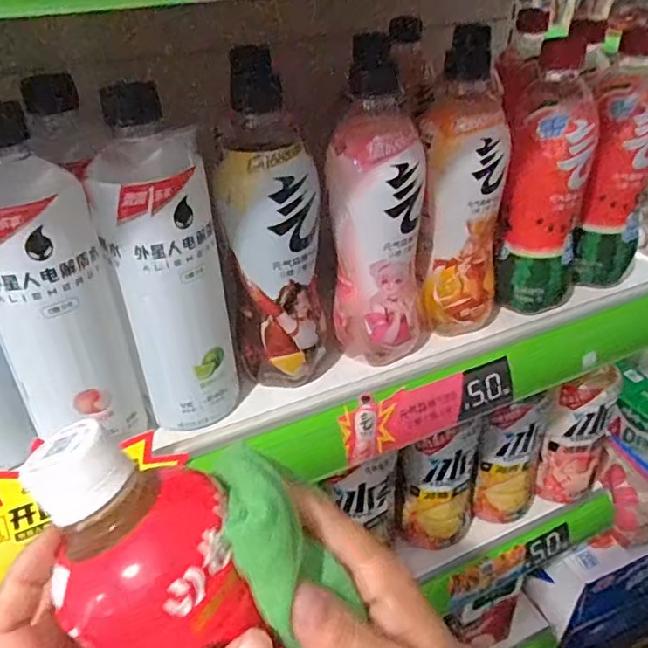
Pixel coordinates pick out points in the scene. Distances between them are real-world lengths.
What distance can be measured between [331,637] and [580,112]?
1.265ft

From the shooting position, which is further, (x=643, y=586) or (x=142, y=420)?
(x=643, y=586)

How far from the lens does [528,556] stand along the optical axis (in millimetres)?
669

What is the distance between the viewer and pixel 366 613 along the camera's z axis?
234 millimetres

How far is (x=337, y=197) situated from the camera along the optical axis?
1.274ft

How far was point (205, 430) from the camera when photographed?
399mm

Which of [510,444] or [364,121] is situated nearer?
[364,121]

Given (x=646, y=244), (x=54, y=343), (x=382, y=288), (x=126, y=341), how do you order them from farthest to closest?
(x=646, y=244) → (x=382, y=288) → (x=126, y=341) → (x=54, y=343)

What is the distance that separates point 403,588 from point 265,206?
0.221 metres

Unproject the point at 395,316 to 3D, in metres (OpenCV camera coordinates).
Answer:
(0.052, -0.005, 0.422)

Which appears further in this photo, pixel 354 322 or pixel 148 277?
pixel 354 322

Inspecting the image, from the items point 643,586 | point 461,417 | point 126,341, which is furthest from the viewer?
point 643,586

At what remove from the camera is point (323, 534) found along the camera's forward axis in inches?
9.25

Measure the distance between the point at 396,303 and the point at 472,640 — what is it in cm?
68.1

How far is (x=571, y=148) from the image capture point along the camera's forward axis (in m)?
0.416

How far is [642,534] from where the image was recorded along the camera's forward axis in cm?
85.0

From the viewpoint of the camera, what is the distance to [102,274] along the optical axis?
33.2 cm

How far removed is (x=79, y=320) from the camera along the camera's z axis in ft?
1.063

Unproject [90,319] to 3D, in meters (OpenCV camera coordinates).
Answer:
(-0.132, -0.003, 0.330)

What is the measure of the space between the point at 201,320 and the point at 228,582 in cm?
18.8

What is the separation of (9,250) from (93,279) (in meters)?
0.047

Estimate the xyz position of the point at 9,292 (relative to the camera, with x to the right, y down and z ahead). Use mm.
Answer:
(-163, -16, 301)

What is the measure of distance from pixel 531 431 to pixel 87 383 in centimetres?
44.6
